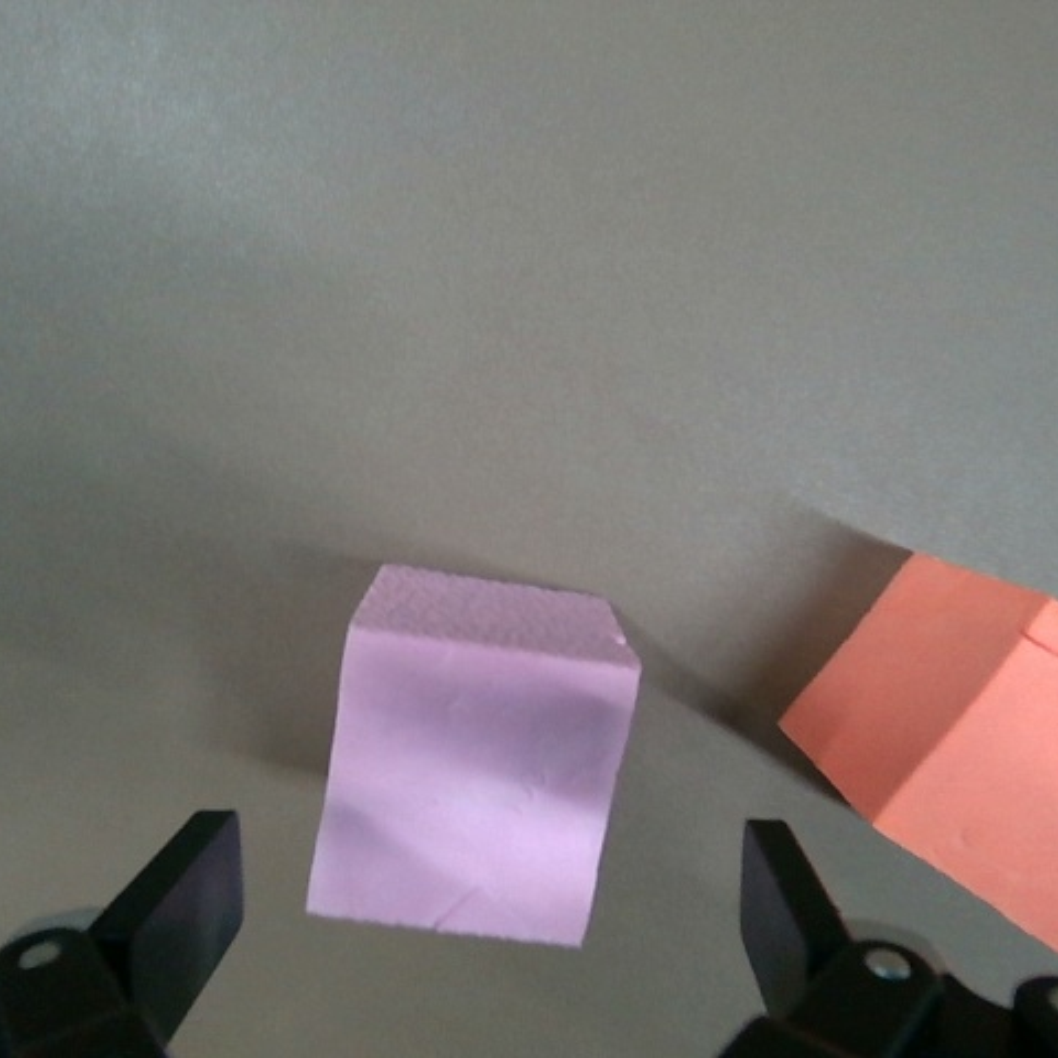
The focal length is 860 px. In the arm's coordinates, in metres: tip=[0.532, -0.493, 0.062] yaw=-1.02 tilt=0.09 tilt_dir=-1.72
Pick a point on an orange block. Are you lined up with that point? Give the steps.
Orange block: at (977, 721)
Where the gripper would land: (492, 833)
Gap right in the image ≈ 0.102 m
Gap up in the image ≈ 0.019 m
Image right, in the arm's axes = (cos(yaw), sin(yaw)) = (cos(-1.02), sin(-1.02)) = (0.523, -0.852)
Image up, in the arm's axes = (-sin(yaw), cos(yaw)) = (0.852, 0.523)
Move = gap right * image right + gap up * image up = 0.102 * (0.523, -0.852) + 0.019 * (0.852, 0.523) = (0.070, -0.077) m
Target = tip + move = (0.532, -0.493) + (0.070, -0.077) = (0.602, -0.570) m
Distance to move = sqrt(0.070^2 + (-0.077)^2) = 0.104 m
Lined up (within 0.02 m)? 0.104 >= 0.02, so no
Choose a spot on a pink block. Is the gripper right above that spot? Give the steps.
Pink block: at (488, 693)
Where the gripper would land: (492, 833)
Gap right in the image ≈ -0.001 m
Gap up in the image ≈ 0.030 m
Image right, in the arm's axes = (cos(yaw), sin(yaw)) = (cos(-1.02), sin(-1.02)) = (0.523, -0.852)
Image up, in the arm's axes = (-sin(yaw), cos(yaw)) = (0.852, 0.523)
Move = gap right * image right + gap up * image up = -0.001 * (0.523, -0.852) + 0.030 * (0.852, 0.523) = (0.025, 0.017) m
Target = tip + move = (0.532, -0.493) + (0.025, 0.017) = (0.557, -0.476) m
Distance to move = sqrt(0.025^2 + 0.017^2) = 0.030 m
Lined up (within 0.02 m)? 0.030 >= 0.02, so no
